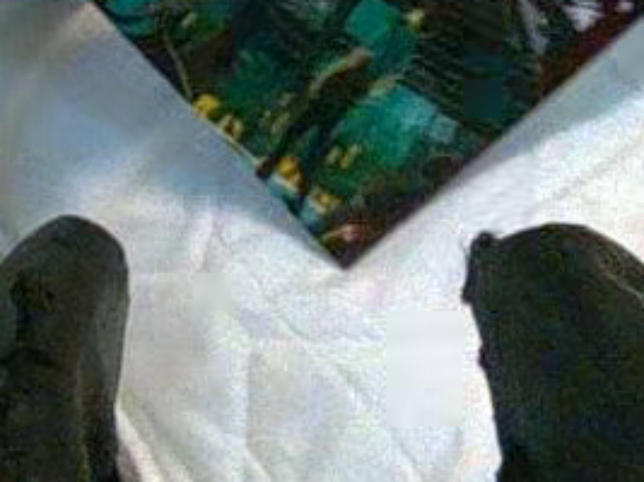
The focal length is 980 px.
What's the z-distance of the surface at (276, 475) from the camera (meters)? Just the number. 0.308
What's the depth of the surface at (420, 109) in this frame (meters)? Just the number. 0.310
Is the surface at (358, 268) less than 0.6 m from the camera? Yes
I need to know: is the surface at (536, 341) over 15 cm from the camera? No
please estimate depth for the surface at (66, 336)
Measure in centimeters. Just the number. 7.8
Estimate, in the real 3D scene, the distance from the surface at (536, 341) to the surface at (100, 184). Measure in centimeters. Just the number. 30.4
